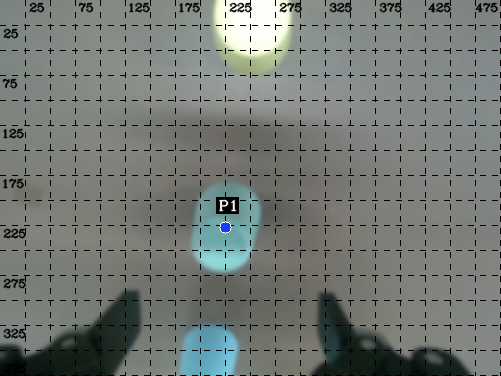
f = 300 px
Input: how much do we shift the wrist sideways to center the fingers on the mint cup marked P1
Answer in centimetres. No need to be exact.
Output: 1 to the left
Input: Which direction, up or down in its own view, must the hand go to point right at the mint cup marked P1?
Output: up
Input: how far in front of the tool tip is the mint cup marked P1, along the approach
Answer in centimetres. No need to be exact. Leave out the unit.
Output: 11
